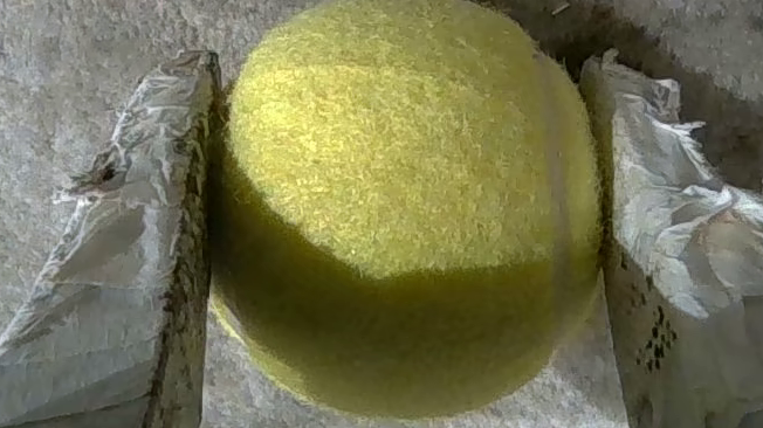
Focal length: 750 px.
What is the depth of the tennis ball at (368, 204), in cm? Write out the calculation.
True size ≈ 5.4 cm
Opposite edges: (215, 204), (600, 204)
Size in pixels = 600 - 215 = 385 px
Depth = focal length · true size / size in pixels = 750 · 5.4 / 385 = 10.5 cm
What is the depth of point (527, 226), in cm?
10.0
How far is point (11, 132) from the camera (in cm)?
21.0
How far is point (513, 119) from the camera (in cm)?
10.2
